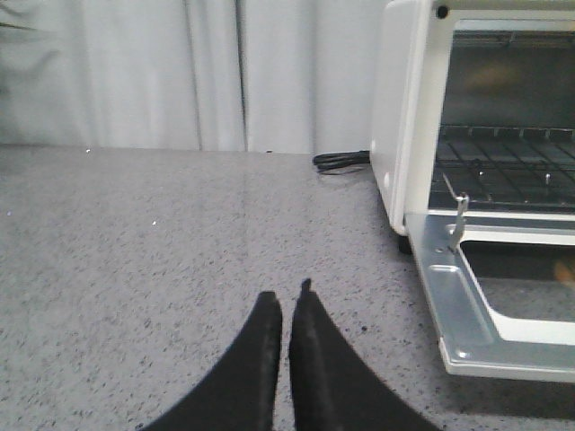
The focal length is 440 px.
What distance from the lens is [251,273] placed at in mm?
352

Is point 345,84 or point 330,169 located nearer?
point 330,169

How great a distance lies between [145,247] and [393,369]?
0.784ft

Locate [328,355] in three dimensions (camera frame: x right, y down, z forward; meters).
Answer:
(0.007, 0.029, 0.082)

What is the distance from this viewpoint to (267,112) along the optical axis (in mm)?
660

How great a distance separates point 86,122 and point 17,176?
0.160 meters

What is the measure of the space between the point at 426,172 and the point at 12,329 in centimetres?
30.1

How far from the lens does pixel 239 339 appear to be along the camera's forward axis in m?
0.086

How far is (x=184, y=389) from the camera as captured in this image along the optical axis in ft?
0.790

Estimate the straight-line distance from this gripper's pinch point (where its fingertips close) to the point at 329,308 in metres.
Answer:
0.199

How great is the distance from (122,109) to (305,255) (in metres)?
0.450

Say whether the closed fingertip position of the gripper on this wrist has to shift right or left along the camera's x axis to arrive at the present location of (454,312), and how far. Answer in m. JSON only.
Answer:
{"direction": "right", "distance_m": 0.092}

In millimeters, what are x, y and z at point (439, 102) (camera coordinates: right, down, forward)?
(105, -66, 308)

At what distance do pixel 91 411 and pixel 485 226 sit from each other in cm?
28.3

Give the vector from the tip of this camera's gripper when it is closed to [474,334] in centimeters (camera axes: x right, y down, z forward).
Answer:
(9.6, 3.7, 11.1)

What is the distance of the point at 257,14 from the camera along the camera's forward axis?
61.3 cm

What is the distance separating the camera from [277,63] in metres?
0.635

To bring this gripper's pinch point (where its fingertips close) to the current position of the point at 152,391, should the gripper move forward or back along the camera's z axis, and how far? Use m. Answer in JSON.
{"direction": "forward", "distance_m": 0.123}

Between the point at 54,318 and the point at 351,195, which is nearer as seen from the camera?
the point at 54,318

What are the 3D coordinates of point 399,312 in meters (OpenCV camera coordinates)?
(0.076, 0.078, 0.303)

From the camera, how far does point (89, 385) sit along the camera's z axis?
0.243 metres

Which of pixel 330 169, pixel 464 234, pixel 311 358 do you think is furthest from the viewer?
pixel 330 169

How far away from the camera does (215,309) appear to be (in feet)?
1.010

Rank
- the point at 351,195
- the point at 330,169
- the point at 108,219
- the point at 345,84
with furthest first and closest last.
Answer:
the point at 345,84 > the point at 330,169 > the point at 351,195 > the point at 108,219

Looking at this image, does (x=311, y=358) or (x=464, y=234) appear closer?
(x=311, y=358)

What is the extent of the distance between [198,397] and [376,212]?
0.409m

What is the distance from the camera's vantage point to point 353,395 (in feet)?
0.228
